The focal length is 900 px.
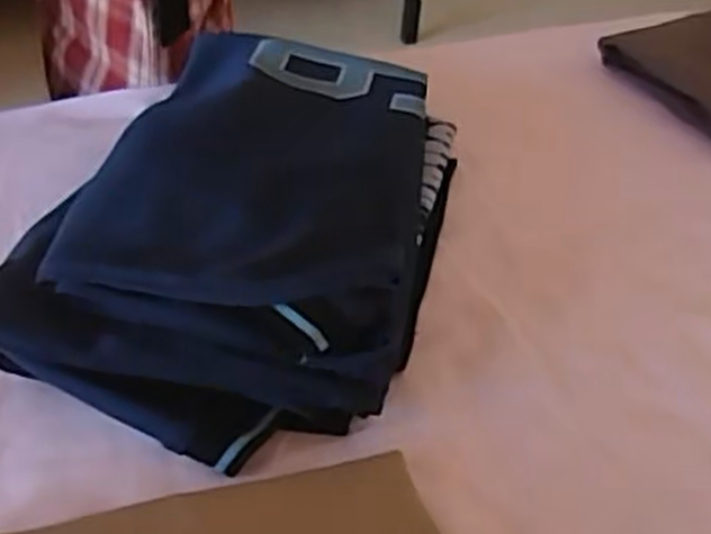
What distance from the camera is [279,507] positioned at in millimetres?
329

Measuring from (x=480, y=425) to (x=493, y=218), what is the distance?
15.0 centimetres

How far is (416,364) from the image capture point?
1.327 feet

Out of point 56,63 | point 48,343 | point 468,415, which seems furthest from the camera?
point 56,63

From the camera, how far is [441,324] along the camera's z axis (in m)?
0.424

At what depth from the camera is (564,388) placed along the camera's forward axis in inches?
15.92

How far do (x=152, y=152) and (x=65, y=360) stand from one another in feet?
0.385

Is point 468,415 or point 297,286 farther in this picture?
point 468,415

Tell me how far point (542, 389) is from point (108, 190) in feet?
0.701

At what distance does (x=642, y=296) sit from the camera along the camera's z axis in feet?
1.511

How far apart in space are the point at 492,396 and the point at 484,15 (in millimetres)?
1553

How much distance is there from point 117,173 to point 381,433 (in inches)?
6.63

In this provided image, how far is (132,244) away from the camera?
14.46 inches

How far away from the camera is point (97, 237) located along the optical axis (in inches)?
14.52

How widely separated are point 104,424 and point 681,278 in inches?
11.99

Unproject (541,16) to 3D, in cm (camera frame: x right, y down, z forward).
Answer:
(40.0, -54.0, 192.1)

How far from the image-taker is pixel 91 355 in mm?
353

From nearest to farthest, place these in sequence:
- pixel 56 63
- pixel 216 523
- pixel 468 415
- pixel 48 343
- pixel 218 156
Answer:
pixel 216 523 → pixel 48 343 → pixel 468 415 → pixel 218 156 → pixel 56 63

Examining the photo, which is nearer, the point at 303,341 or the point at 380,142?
the point at 303,341

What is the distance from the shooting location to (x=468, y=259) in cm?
46.7

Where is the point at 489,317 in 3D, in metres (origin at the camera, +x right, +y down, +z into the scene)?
(0.064, 0.024, 0.430)

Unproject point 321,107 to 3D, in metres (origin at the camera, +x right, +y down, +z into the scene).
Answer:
(-0.019, -0.087, 0.483)

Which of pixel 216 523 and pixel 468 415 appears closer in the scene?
pixel 216 523
